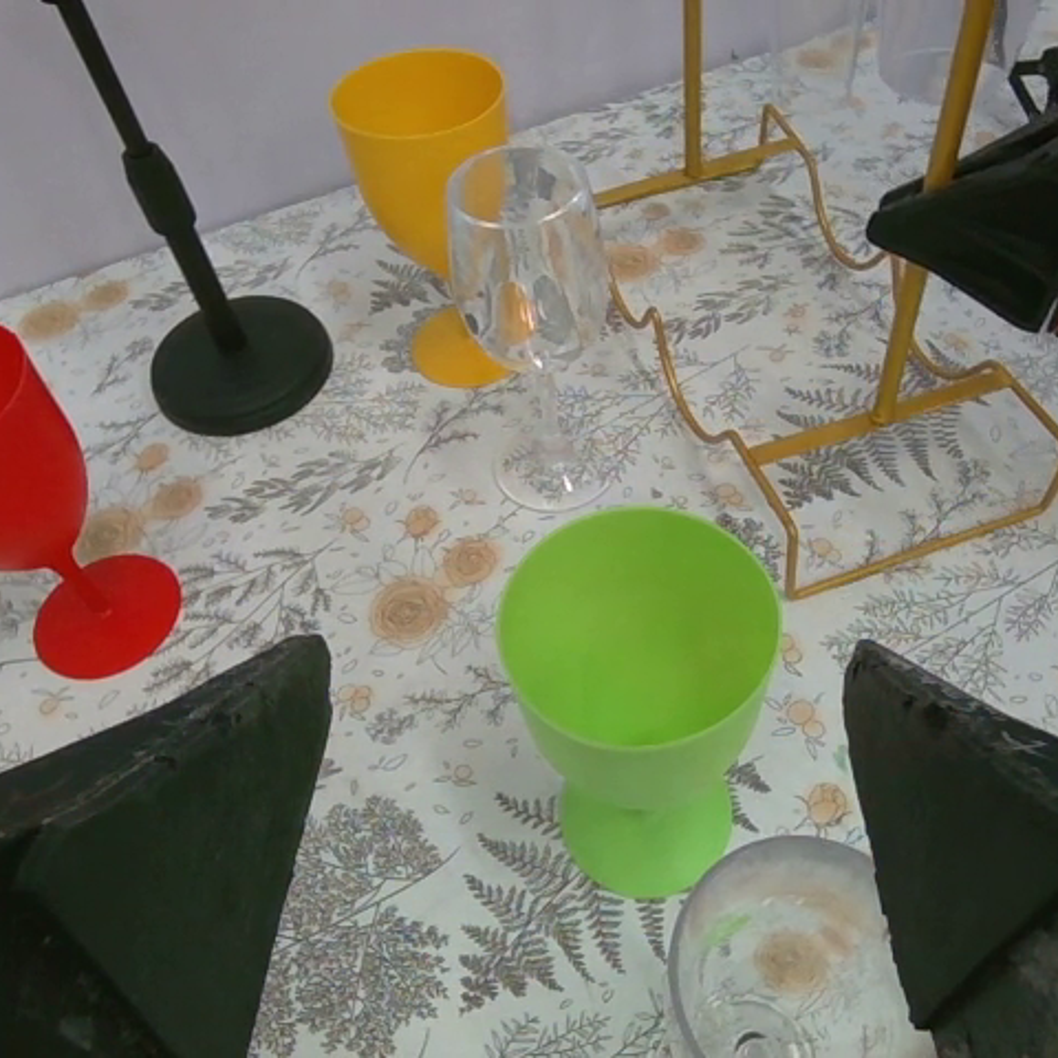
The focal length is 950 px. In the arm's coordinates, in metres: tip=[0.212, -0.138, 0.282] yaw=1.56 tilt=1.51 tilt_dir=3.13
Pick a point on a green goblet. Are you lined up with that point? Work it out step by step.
Green goblet: at (638, 616)
Where the gripper would land if it went straight down: (625, 1002)
Gap right in the picture ~ 0.010 m
Gap up in the picture ~ 0.102 m
Picture right, in the arm's axes = (cos(yaw), sin(yaw)) = (cos(1.56), sin(1.56)) = (0.011, 1.000)
Picture up, in the arm's axes = (-sin(yaw), cos(yaw)) = (-1.000, 0.011)
Move = gap right * picture right + gap up * picture up = 0.010 * (0.011, 1.000) + 0.102 * (-1.000, 0.011) = (-0.102, 0.011) m
New position = tip + move = (0.212, -0.138) + (-0.102, 0.011) = (0.110, -0.127) m
Distance to move = sqrt((-0.102)**2 + 0.011**2) = 0.103 m
Lined up (within 0.02 m)? 0.103 >= 0.02, so no
